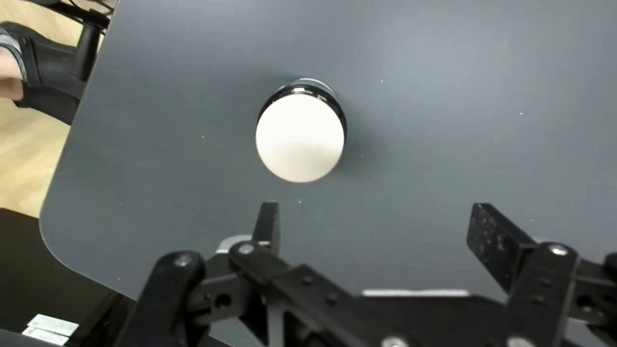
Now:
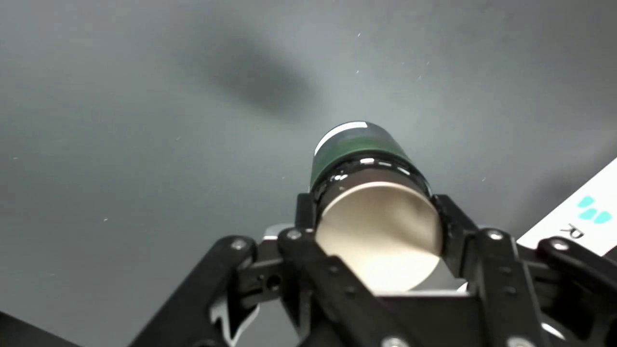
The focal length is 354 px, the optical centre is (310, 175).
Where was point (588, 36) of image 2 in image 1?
out of view
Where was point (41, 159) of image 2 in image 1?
[235, 135]
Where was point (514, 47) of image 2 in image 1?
out of view
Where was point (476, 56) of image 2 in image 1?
out of view
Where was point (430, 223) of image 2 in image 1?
moved
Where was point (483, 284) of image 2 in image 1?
on the gripper
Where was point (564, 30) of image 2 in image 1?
out of view
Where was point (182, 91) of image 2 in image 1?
[390, 17]
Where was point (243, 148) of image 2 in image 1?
[467, 81]
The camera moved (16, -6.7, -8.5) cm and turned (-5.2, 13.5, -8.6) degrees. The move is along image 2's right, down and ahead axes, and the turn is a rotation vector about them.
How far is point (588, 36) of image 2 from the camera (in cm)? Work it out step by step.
In image 1: out of view, so can't triangulate
Depth by eye: about 43.0 cm
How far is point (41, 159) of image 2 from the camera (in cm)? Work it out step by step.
In image 1: (235, 135)
Lens distortion: small
With the camera's turn undone = (235, 135) rotated by (5.2, -13.5, 8.6) degrees = (150, 79)
Disparity in x = 150 - 41 = 109 px
Pixels from centre = 150 - 310 = -160 px
Depth = (focal length * move right - pixels from centre * move ahead) / disparity = (354 * 16 - (-160) * (-8.5)) / 109 = (5664 - 1360) / 109 = 4304 / 109 = 39.5 cm
